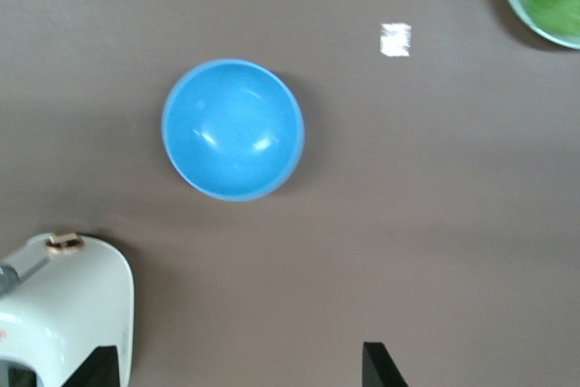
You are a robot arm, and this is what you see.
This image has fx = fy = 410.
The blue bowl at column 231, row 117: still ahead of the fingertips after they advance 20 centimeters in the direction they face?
Yes
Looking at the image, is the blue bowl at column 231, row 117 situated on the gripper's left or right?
left
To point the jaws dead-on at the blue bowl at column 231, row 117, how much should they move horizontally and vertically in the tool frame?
Left 3.0 centimeters / up 12.1 centimeters
